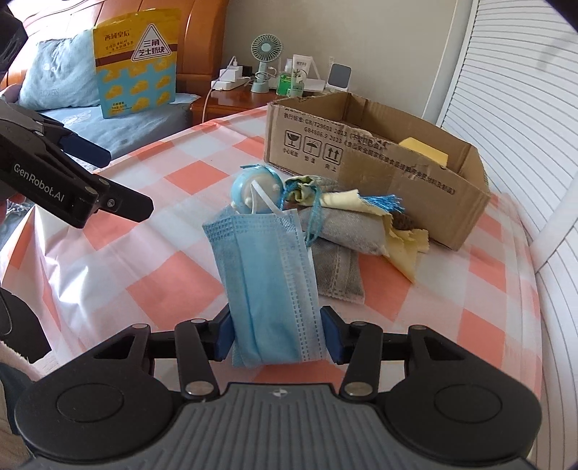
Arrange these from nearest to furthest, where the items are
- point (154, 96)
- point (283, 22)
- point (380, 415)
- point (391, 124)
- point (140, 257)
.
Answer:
1. point (380, 415)
2. point (140, 257)
3. point (391, 124)
4. point (154, 96)
5. point (283, 22)

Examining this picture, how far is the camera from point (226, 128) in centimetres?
37.7

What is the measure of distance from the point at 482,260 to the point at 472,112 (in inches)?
25.78

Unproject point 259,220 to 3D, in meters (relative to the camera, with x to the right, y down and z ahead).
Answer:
(-0.010, -0.013, 0.129)

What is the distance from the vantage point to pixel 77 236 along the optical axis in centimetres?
19.8

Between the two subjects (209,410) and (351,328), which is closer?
(209,410)

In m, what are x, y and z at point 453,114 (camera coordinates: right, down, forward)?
(0.610, -0.472, 0.716)

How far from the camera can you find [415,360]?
69 mm

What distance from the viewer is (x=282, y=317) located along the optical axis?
0.12 metres

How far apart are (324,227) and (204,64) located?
0.85 m

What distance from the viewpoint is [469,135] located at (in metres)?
0.61

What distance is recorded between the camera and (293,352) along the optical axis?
0.12 meters

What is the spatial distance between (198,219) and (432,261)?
22.6 cm

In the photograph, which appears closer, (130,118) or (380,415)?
(380,415)

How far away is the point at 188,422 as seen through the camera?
0.04 m

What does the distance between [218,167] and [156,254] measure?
147mm

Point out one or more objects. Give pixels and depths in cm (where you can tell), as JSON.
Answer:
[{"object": "snack bag", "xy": [135, 61], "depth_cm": 52.3}, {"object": "grey cloth pouch", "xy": [346, 231], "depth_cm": 18.9}, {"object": "blue pillow", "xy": [58, 75]}, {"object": "blue tassel", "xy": [384, 203]}, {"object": "folded blue face mask", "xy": [267, 282], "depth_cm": 12.5}, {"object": "yellow cloth", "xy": [404, 249], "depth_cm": 22.2}]

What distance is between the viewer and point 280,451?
0.04 metres
